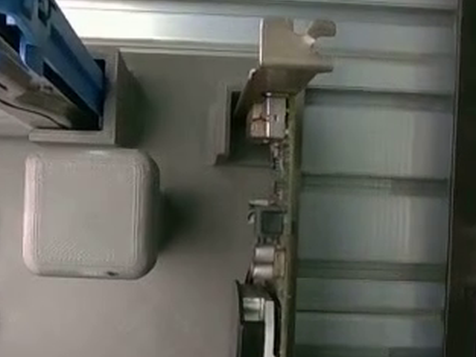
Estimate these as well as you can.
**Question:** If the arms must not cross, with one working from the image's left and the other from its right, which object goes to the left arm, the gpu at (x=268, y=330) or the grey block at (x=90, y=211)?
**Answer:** The grey block

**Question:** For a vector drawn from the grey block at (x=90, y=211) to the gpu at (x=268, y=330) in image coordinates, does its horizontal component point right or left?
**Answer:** Right

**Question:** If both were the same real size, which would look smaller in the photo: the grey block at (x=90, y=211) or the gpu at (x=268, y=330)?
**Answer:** The gpu

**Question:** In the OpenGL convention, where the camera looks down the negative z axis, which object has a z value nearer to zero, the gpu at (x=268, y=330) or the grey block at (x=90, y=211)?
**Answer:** The grey block

